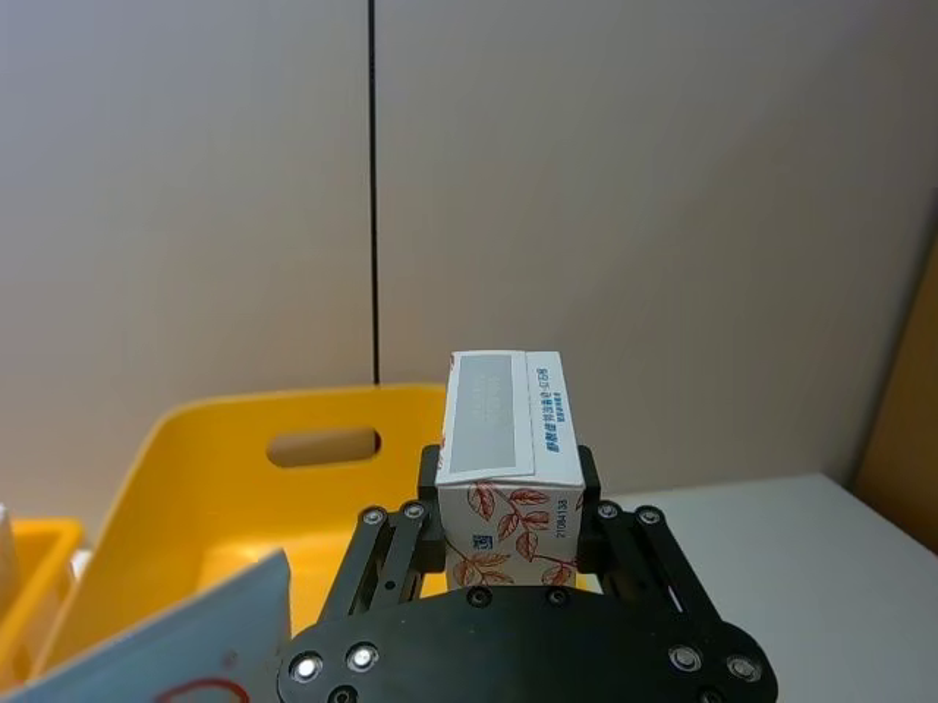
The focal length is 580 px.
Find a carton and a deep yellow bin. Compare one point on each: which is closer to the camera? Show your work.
Carton: pixel (509, 475), depth: about 14.3 cm
Deep yellow bin: pixel (202, 506), depth: about 38.9 cm
Depths: 14.3 < 38.9
Closer to the camera: carton
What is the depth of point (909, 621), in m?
0.391
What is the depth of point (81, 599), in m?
0.225
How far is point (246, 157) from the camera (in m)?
0.342
